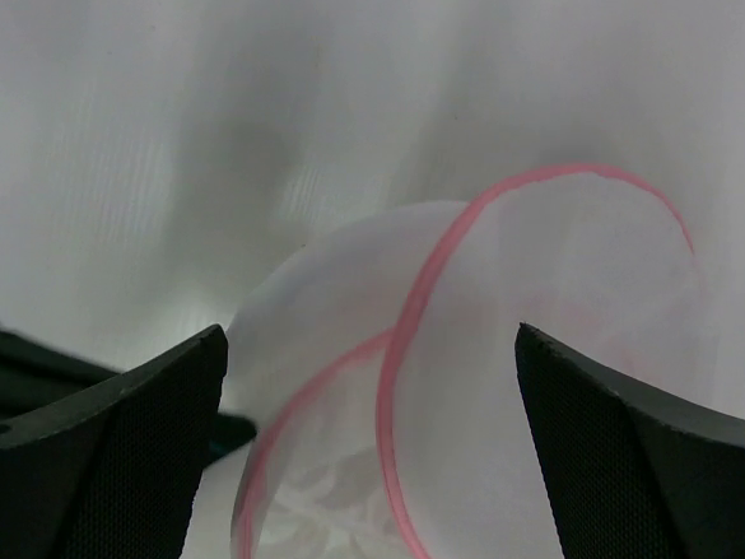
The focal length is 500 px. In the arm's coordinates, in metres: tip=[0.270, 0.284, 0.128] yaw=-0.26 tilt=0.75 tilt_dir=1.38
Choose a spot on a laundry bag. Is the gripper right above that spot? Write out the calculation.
Laundry bag: pixel (392, 461)
Where the gripper would land: (384, 283)
Error right in the image ≈ 0.003 m
Error up in the image ≈ -0.097 m
Image right, in the arm's axes = (cos(yaw), sin(yaw)) = (cos(-0.26), sin(-0.26)) = (0.966, -0.257)
Image up, in the arm's axes = (-sin(yaw), cos(yaw)) = (0.257, 0.966)
Move = error right × image right + error up × image up = 0.003 × (0.966, -0.257) + (-0.097) × (0.257, 0.966) = (-0.022, -0.094) m
New position = tip + move = (0.270, 0.284) + (-0.022, -0.094) = (0.248, 0.190) m
Distance to move = √((-0.022)² + (-0.094)²) = 0.097 m
Lined up (within 0.02 m)? 0.097 ≥ 0.02, so no
